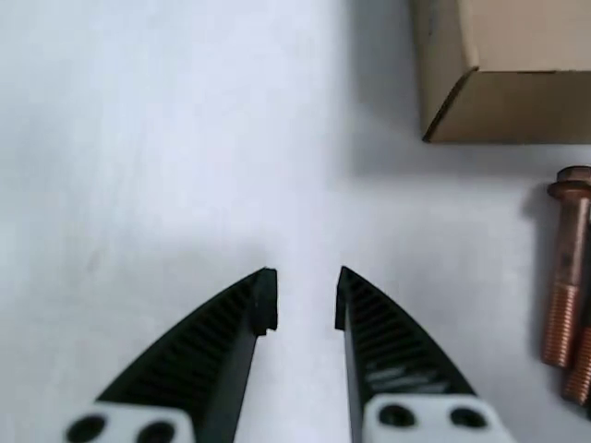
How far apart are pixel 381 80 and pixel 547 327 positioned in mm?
125

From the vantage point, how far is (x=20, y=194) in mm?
185

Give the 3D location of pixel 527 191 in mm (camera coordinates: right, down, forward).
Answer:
(98, -12, 178)

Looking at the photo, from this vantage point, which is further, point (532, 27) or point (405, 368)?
point (532, 27)

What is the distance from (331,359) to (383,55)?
14.0 centimetres

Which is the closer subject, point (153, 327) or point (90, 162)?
point (153, 327)

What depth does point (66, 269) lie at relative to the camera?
0.174m

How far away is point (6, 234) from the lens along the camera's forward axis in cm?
18.0

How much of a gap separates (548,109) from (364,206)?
0.077 m

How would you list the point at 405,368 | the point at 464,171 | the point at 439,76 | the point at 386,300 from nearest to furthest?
1. the point at 405,368
2. the point at 386,300
3. the point at 439,76
4. the point at 464,171

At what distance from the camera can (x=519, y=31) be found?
19.7cm

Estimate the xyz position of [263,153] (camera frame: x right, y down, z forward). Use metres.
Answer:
(-0.015, -0.030, 0.187)

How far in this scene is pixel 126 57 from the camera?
8.02 inches

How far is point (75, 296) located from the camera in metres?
0.171

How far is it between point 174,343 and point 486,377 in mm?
120

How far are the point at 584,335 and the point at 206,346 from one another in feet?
0.457

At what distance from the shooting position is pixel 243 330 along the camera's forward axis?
106mm

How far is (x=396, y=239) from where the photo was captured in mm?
173

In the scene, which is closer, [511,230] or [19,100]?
[511,230]

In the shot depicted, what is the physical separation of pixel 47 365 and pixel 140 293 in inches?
1.74

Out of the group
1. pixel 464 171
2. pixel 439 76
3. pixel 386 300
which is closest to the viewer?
pixel 386 300

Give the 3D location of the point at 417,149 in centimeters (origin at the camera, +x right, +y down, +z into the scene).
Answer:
(5.4, -3.2, 18.5)

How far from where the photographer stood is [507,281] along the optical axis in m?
0.167
